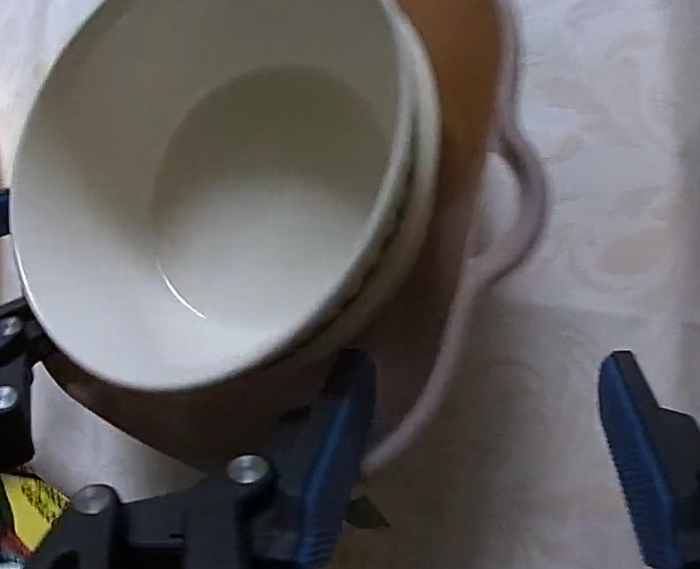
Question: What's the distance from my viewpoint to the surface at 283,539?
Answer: Somewhere near 0.076 m.

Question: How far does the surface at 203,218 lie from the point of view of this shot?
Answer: Maybe 0.152 m.

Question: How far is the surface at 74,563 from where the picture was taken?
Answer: Roughly 0.070 m.

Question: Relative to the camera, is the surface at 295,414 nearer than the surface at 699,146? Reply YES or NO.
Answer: YES

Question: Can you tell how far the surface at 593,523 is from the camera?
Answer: Roughly 0.142 m.

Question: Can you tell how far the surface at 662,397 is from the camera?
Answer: The depth is 0.139 m.

